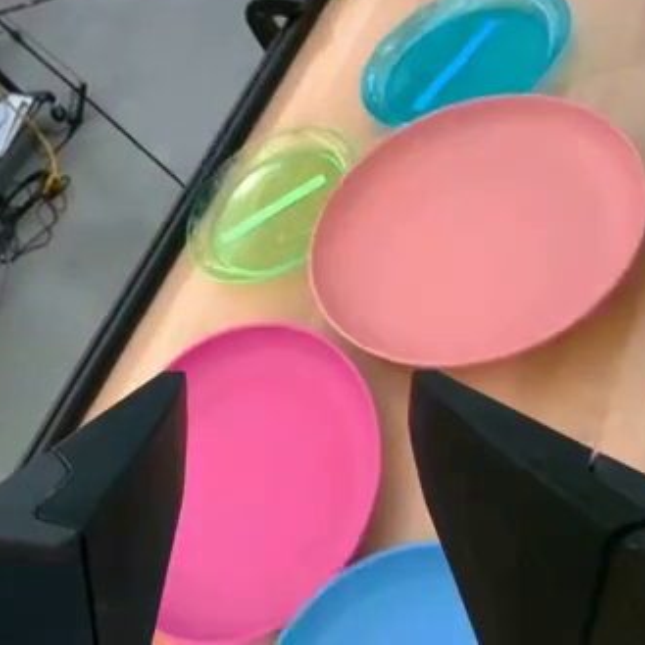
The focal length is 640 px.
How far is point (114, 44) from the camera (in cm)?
328.1
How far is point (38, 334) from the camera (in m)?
2.278
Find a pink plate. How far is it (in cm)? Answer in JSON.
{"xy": [483, 224], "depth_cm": 40.0}
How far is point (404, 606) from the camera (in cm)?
29.7
